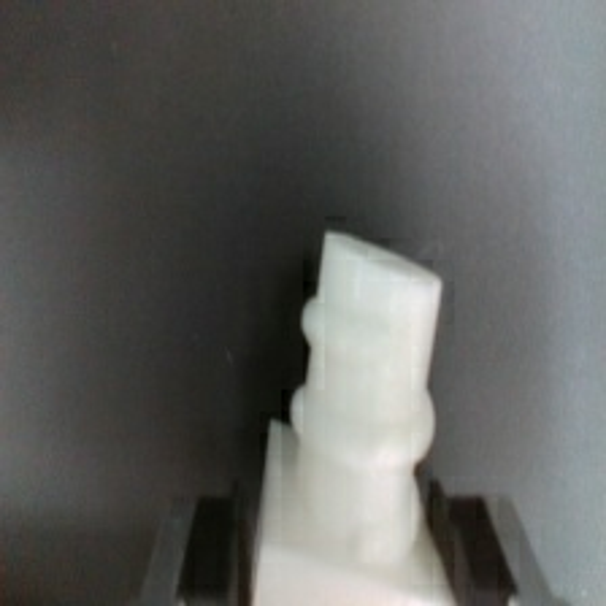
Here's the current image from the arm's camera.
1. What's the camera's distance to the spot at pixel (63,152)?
3.3 inches
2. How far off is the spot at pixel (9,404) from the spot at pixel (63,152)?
1.3 inches
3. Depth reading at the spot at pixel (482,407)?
3.7 inches
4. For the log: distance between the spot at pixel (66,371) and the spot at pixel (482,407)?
3.5 inches
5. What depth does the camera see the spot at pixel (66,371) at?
3.5 inches
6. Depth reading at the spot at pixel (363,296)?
2.7 inches
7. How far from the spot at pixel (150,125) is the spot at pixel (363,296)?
1.9 inches
